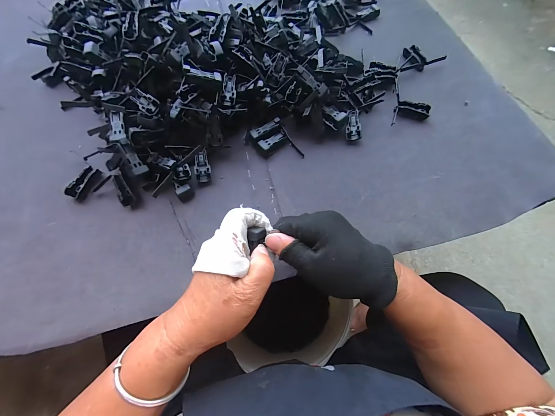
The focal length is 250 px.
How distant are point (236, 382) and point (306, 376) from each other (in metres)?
0.065

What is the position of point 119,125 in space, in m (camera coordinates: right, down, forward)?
(-0.197, -0.103, 0.306)

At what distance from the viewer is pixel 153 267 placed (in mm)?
290

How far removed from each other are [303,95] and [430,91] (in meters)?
0.229

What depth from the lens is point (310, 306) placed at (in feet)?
1.947

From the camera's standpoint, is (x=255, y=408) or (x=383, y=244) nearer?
(x=255, y=408)

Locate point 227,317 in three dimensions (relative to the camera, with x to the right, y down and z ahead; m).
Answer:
(-0.038, 0.084, 0.189)

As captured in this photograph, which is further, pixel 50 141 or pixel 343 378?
pixel 50 141

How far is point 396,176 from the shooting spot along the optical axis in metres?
0.336

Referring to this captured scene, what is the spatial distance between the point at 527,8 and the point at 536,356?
5.670 feet

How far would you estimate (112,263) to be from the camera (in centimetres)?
28.8

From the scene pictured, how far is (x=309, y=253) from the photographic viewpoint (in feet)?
0.711

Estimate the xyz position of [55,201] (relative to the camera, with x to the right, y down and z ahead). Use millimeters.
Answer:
(-293, -8, 324)

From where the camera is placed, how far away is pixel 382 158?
346mm

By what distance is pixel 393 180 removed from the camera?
0.333 metres

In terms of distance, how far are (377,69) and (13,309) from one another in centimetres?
57.1

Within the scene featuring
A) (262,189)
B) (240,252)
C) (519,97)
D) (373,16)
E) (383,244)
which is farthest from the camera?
(519,97)

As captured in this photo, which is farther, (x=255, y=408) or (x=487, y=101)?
(x=487, y=101)

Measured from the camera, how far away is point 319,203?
1.047ft

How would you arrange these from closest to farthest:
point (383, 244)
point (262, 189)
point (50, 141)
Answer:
point (383, 244), point (262, 189), point (50, 141)

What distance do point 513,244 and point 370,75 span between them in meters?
0.874

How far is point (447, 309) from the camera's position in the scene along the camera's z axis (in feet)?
0.738

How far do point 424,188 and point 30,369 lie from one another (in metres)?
0.679
